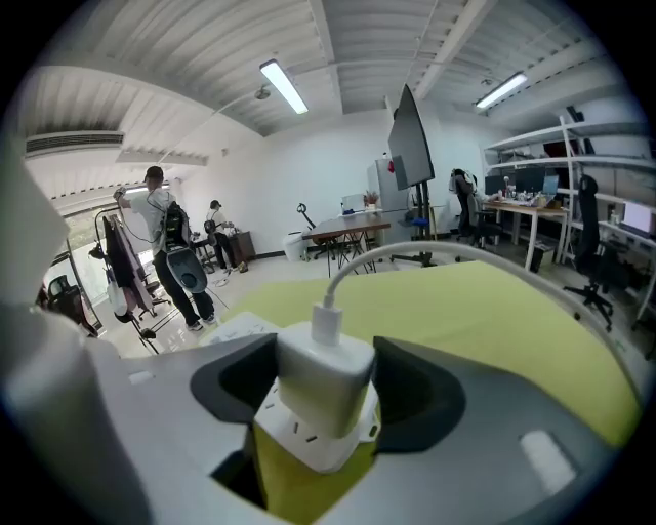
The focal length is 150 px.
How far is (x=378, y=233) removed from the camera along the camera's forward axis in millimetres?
2760

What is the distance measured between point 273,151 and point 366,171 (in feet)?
6.619

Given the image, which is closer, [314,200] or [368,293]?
[368,293]

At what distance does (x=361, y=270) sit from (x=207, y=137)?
3898 mm

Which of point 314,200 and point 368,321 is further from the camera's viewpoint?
point 314,200

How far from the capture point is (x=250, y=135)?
8.759 feet

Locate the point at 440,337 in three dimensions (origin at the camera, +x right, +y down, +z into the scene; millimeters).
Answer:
(134, 92, 147)

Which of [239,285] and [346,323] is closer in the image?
[346,323]

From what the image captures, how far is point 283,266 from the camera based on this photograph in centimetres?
297.2

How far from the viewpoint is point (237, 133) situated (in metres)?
2.428

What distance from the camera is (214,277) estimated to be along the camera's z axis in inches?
121.70

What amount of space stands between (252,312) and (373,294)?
8.97 inches

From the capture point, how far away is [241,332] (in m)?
0.173

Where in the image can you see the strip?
(309, 442)

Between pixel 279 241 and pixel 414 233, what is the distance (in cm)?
288.2

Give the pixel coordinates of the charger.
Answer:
(323,374)

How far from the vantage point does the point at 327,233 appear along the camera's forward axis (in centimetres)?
102.1

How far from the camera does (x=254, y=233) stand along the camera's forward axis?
3574 millimetres

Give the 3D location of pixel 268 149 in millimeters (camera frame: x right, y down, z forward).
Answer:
(-1282, -2412, 2809)
